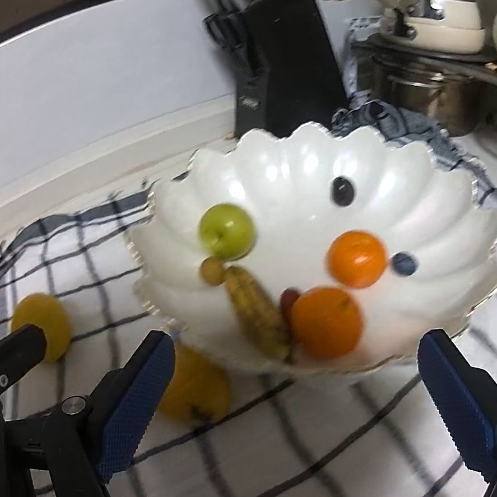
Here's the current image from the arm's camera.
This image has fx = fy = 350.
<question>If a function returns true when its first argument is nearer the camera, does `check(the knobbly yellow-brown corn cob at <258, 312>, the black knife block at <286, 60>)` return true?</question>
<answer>yes</answer>
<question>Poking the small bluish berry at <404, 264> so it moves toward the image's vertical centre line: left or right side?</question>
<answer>right</answer>
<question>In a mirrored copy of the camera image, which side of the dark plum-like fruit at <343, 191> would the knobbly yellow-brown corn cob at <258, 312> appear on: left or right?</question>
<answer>right</answer>
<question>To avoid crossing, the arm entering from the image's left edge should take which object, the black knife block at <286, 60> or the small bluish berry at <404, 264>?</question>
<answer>the black knife block</answer>
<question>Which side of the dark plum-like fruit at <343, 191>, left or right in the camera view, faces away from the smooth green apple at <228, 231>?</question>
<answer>right</answer>
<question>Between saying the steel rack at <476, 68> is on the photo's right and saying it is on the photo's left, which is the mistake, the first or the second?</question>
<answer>the second</answer>
